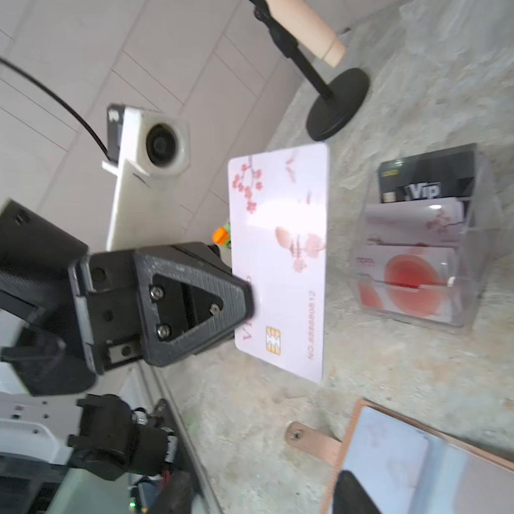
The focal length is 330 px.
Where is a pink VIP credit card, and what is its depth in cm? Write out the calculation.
Position in the image: (277, 182)
Endpoints: (274, 364), (278, 150)
Apparent size = sqrt((278 - 274)**2 + (364 - 150)**2) = 214 px
Physical size ~ 9.2 cm
Depth = focal length * physical size / apparent size = 330 * 9.2 / 214 = 14.2 cm
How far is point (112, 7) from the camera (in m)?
0.579
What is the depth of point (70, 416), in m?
0.431
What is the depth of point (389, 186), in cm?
31.1
